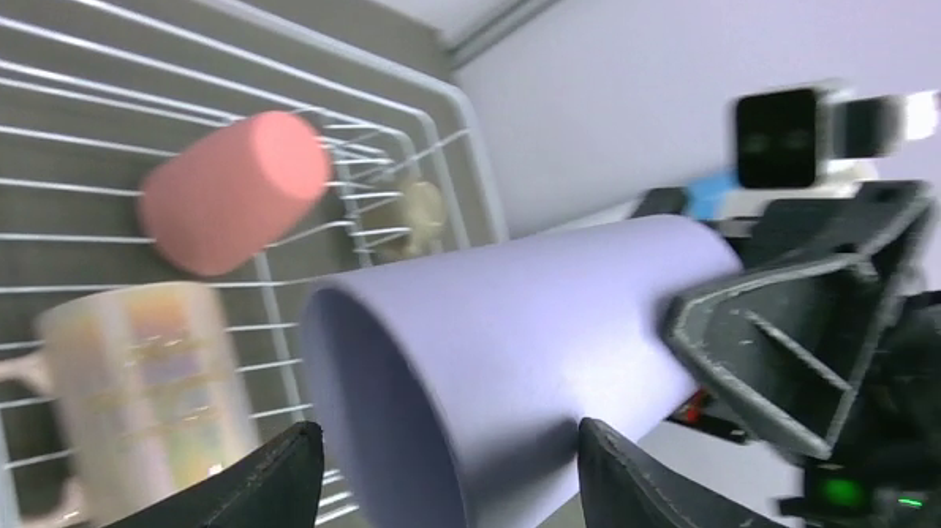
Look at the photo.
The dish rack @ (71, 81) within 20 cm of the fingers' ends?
No.
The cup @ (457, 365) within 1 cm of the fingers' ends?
No.
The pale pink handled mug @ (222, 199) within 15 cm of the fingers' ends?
No.
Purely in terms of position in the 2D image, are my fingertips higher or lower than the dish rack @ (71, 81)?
Lower.
